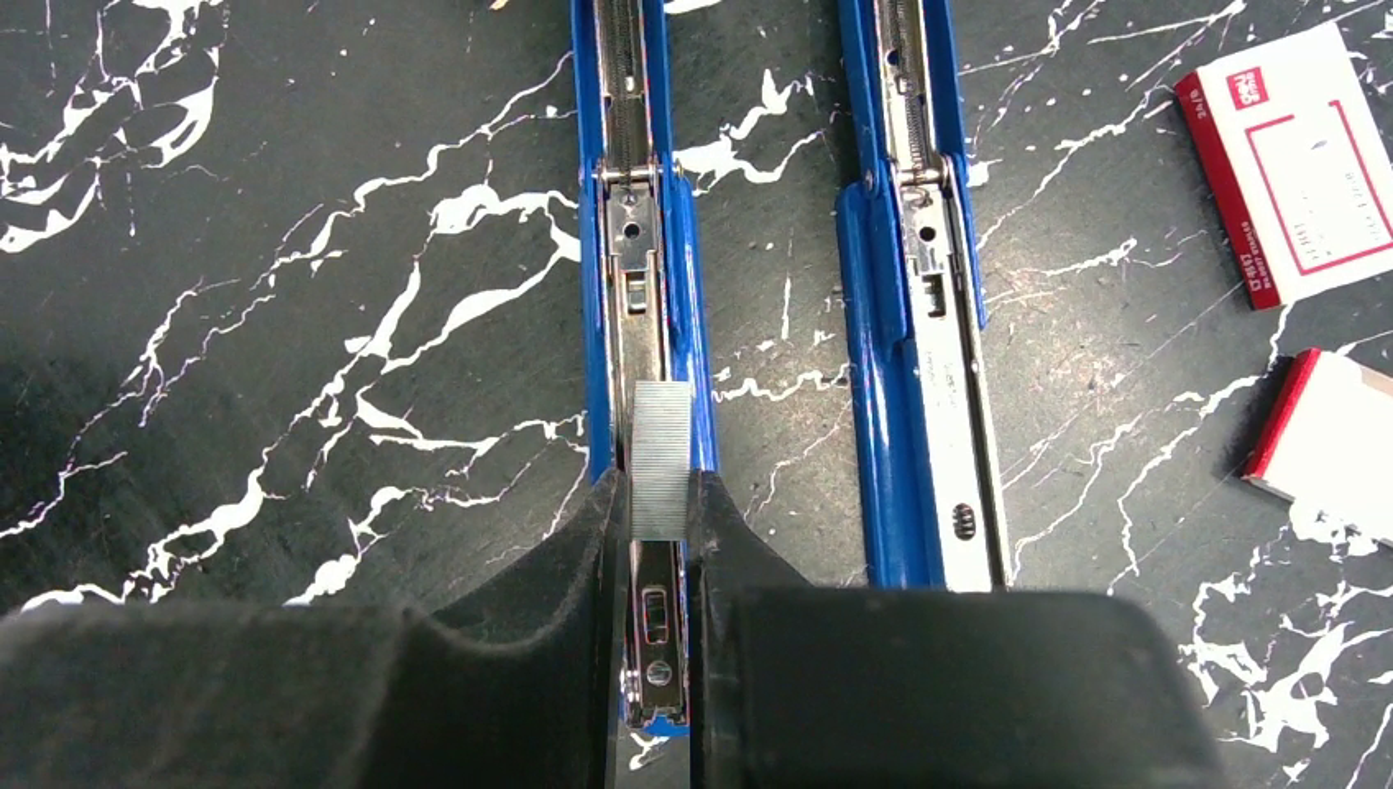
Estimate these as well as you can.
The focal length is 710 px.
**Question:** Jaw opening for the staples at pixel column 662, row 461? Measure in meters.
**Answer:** 0.012 meters

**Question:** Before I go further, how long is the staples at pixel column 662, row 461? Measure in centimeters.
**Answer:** 3.3 centimeters

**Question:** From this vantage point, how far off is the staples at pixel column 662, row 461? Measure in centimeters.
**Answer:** 14.9 centimeters

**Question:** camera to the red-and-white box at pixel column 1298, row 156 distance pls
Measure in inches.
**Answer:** 7.5 inches

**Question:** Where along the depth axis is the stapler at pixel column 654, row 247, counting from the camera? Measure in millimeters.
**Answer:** 178 millimeters

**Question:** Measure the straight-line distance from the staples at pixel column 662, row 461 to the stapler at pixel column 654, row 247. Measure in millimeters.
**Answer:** 59 millimeters

